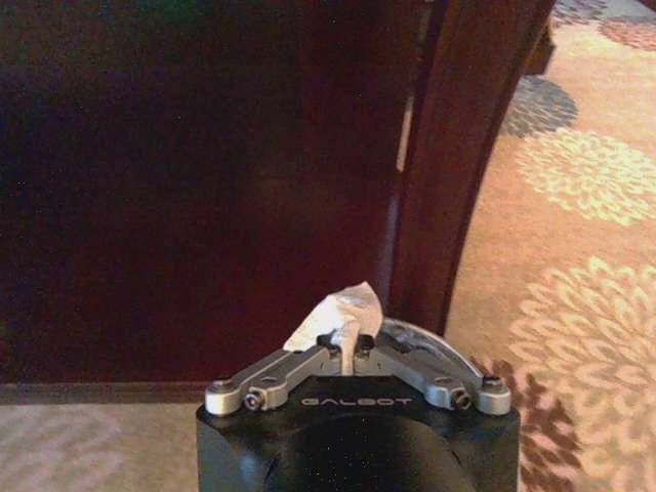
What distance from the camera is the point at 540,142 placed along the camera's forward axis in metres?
1.052

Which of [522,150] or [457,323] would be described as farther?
[522,150]

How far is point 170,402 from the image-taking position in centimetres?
60.1

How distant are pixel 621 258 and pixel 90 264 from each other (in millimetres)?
995

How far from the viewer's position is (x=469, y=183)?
1.227ft

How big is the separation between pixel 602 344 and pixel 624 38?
4.606 feet

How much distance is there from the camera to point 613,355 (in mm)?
661

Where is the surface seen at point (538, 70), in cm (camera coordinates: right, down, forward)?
(54.6, -45.4, 101.1)

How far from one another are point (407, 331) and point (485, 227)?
0.550 metres

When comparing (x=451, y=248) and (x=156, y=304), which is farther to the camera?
(x=156, y=304)

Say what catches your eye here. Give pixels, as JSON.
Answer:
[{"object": "crumpled white paper ball", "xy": [333, 317]}]

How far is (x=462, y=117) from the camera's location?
32.2 cm

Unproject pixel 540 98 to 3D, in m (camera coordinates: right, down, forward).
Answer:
(0.653, -0.451, 1.199)

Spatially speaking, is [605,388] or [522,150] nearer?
[605,388]

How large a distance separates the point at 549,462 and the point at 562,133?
2.864 feet

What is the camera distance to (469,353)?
667mm

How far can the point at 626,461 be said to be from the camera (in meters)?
0.556

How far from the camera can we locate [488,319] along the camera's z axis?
0.707 metres
